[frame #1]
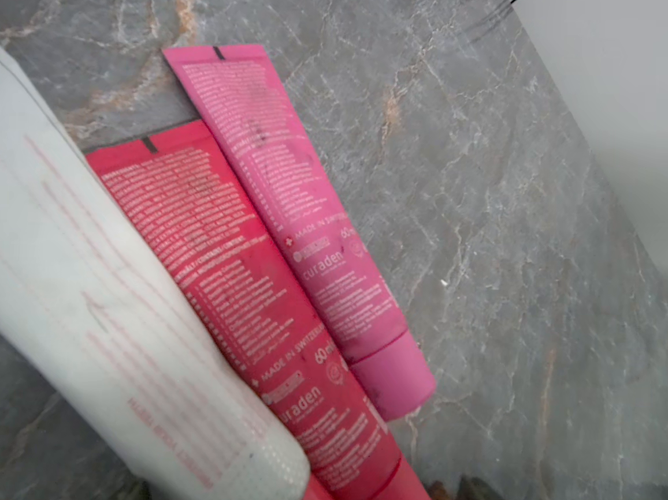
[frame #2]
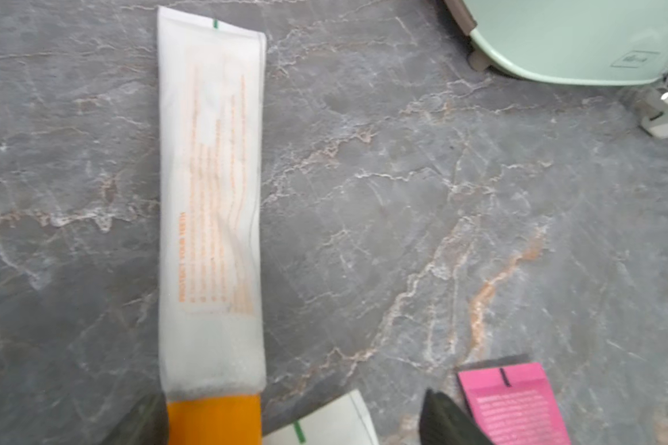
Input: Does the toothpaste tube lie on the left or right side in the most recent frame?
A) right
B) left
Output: B
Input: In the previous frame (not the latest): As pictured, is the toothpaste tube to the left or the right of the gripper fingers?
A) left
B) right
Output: A
